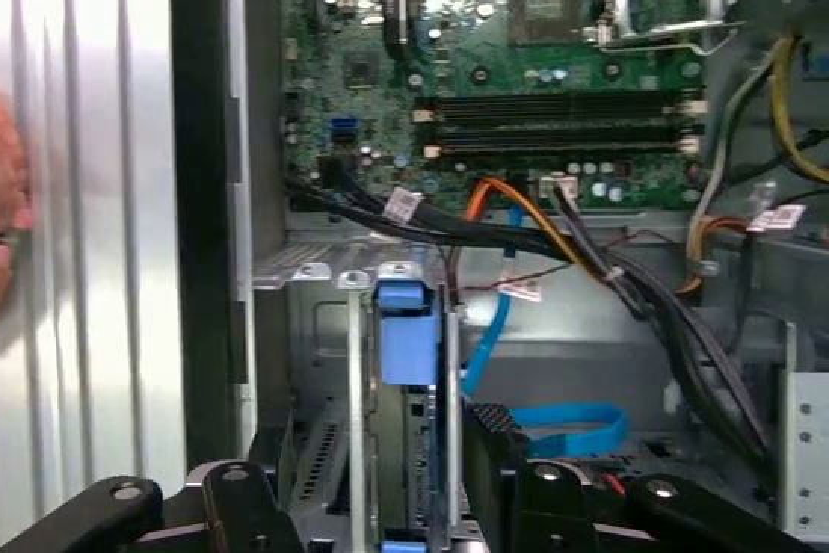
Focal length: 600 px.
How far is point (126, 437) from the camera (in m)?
0.422
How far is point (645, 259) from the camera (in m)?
0.360
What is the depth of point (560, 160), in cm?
34.7
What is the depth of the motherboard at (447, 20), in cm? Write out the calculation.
Real size ≈ 24.7 cm
Endpoints: (283, 20), (724, 20)
Apparent size = 724 − 283 = 441 px
Distance = focal length × real size / apparent size = 600 × 24.7 / 441 = 33.6 cm
